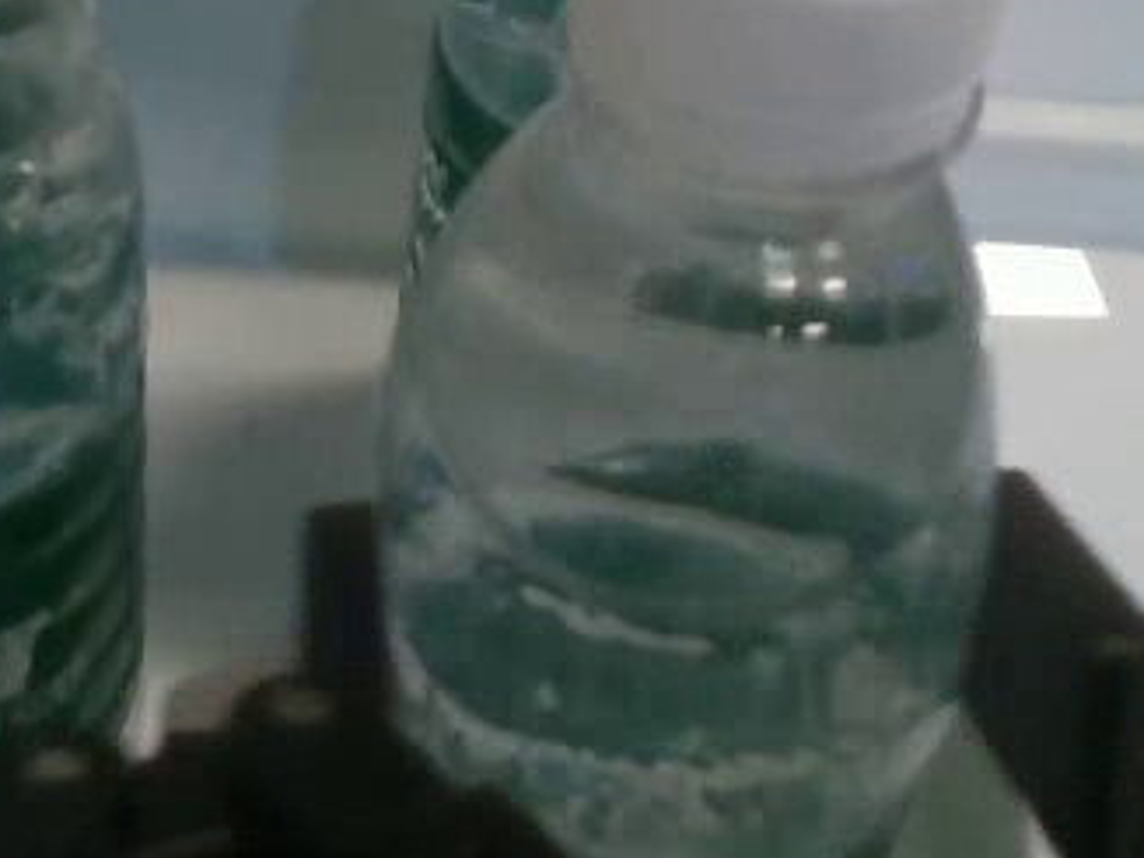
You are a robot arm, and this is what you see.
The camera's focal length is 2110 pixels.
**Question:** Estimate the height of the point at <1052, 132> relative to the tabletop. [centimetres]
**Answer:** 7.9

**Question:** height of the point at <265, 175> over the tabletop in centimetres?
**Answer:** 2.2

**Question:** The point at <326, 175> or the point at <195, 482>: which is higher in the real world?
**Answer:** point at <326, 175>

